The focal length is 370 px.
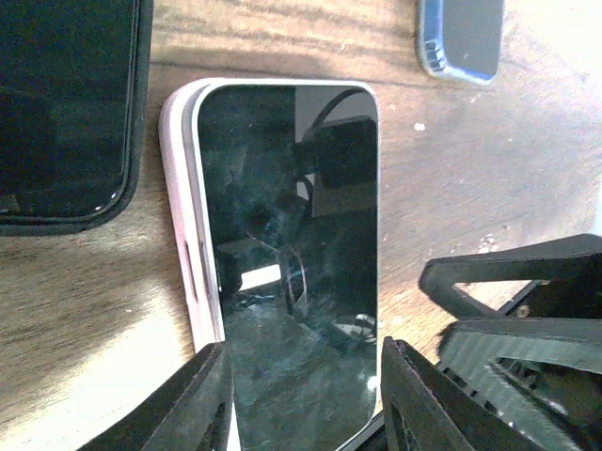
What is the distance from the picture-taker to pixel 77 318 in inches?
3.82

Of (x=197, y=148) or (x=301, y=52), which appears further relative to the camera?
(x=301, y=52)

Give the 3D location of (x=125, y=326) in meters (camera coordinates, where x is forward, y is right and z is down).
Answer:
(0.106, -0.052, 0.028)

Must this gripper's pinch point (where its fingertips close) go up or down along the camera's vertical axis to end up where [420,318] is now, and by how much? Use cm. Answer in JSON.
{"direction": "down", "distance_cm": 2.0}

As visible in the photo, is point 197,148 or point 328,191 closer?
point 197,148

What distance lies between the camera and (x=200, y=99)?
0.298 feet

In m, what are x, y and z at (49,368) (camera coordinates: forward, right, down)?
(0.095, -0.066, 0.036)

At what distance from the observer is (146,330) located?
0.110 metres

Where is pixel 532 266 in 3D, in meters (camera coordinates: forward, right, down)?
(0.152, 0.095, 0.016)

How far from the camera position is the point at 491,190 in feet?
0.868

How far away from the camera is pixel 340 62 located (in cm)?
14.6

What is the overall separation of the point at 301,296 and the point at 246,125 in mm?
59

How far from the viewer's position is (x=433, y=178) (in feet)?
0.680

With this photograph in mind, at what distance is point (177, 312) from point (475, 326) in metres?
0.096

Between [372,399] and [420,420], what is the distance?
0.110 meters

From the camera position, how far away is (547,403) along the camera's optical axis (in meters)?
0.126

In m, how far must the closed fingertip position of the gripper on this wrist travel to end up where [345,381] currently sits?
0.064

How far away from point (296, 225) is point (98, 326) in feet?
0.209

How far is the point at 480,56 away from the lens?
0.197 metres

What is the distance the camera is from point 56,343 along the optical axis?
9.5cm

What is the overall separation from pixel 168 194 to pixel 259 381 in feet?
0.217

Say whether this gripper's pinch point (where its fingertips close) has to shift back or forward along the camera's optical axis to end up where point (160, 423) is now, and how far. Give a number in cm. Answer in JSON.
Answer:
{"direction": "back", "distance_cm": 3.9}

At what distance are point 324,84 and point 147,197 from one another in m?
0.064

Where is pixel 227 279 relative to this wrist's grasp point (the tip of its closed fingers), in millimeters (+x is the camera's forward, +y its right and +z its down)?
(10, -23, -20)

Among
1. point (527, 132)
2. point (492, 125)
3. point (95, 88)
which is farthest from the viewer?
point (527, 132)

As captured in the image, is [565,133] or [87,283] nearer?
[87,283]

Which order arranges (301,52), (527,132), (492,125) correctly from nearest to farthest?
(301,52)
(492,125)
(527,132)
